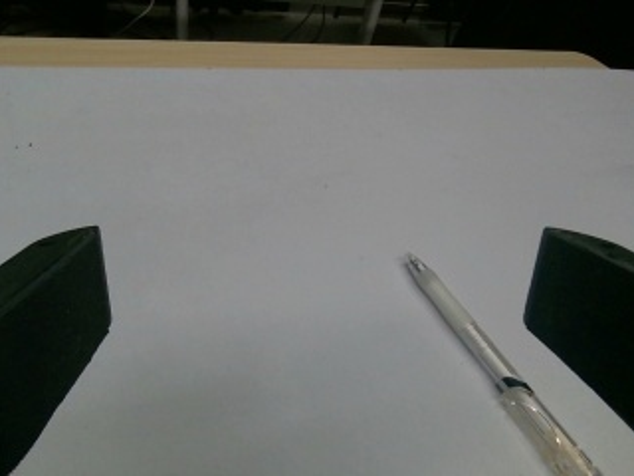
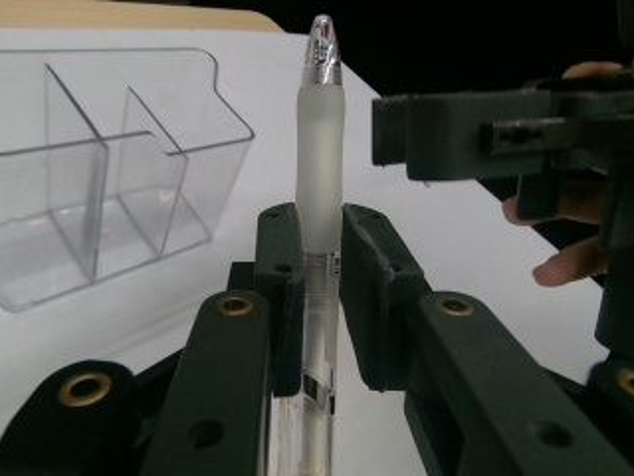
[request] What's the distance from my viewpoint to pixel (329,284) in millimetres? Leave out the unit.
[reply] 98
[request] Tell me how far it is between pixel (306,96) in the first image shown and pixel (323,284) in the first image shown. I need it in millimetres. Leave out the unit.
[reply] 203
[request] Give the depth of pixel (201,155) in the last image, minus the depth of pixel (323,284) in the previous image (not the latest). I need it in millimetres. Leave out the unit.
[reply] -36
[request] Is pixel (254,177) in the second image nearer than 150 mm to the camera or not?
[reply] No.
